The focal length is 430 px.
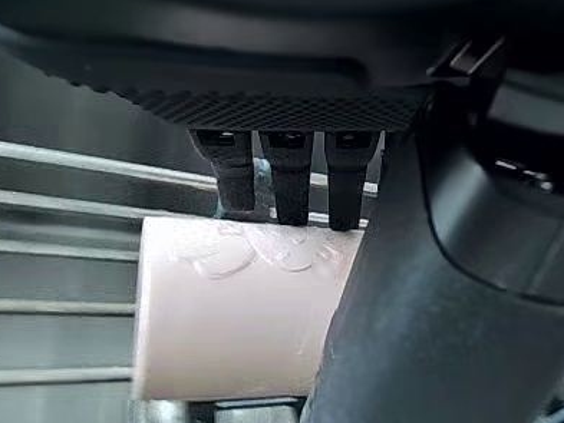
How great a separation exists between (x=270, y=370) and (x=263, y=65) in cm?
9.3

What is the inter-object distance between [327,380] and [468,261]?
50 mm

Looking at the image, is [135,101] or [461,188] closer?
[461,188]

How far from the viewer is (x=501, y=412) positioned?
0.076 metres

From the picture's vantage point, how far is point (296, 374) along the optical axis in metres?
0.130

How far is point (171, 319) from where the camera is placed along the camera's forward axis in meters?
0.123

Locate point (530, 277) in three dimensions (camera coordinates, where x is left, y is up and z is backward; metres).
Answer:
(-0.037, -0.010, -0.062)

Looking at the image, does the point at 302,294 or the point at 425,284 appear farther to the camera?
the point at 302,294

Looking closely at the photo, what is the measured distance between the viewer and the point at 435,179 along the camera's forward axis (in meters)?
0.068

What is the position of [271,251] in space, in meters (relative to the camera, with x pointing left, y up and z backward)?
(0.003, -0.012, -0.136)

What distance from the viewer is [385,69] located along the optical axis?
6.5 cm

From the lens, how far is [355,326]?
0.090 m

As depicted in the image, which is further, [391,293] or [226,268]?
[226,268]

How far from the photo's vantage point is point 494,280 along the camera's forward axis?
2.55 inches

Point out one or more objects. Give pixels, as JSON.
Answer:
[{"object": "cup", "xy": [231, 307]}]

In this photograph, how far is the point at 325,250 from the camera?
0.138 metres

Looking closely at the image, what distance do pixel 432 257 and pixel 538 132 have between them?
0.025 m

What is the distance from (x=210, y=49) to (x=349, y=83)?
21 mm
